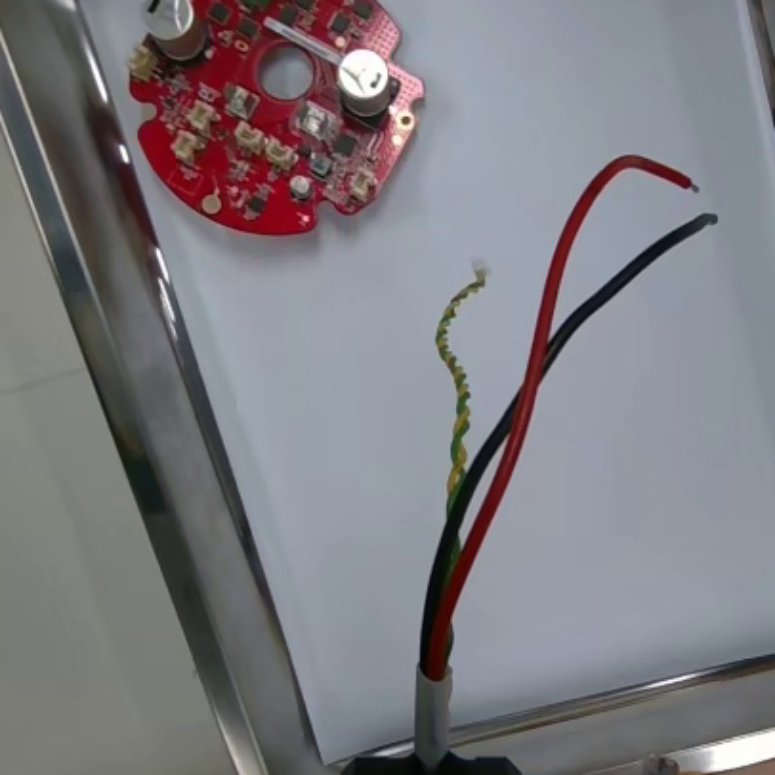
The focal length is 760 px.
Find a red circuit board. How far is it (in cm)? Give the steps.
Pixel: (220, 178)
Edges: (204, 50), (388, 173)
Size in the image = sqrt((388 - 204)^2 + (173 - 50)^2) = 221 px
True size ≈ 7.2 cm
Distance from the camera = focal length * true size / size in the image = 760 * 7.2 / 221 = 24.8 cm
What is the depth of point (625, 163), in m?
0.248
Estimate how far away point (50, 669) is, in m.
0.291
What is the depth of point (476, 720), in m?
0.281
